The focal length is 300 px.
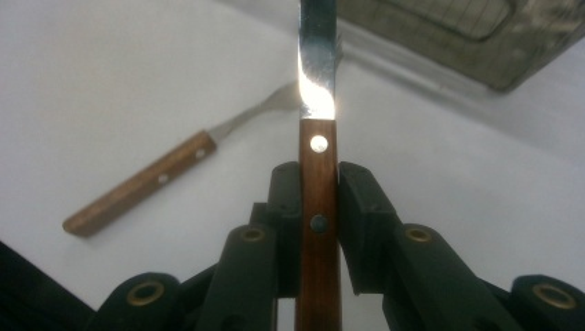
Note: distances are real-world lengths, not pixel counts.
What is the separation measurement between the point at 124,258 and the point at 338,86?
0.563ft

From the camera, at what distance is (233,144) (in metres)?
0.193

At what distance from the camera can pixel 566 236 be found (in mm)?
162

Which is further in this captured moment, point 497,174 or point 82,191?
point 82,191

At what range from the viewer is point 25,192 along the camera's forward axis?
19.7 cm

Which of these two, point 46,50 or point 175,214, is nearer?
point 175,214

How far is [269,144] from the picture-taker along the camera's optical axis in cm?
19.1

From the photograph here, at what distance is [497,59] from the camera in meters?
0.164

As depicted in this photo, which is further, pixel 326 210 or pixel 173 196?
pixel 173 196

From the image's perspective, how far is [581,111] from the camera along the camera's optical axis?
178mm

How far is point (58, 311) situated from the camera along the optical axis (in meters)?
0.175

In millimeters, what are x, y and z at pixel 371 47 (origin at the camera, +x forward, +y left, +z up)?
(202, -54, 80)

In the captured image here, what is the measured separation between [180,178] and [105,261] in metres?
0.066

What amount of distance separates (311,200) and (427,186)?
4.49 inches

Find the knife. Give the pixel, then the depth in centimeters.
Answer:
[318, 76], 9.4 centimeters

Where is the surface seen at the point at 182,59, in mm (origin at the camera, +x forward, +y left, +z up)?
(213, 78, 75)

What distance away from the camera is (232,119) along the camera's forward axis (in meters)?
0.198

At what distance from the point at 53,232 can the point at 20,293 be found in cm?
3.7
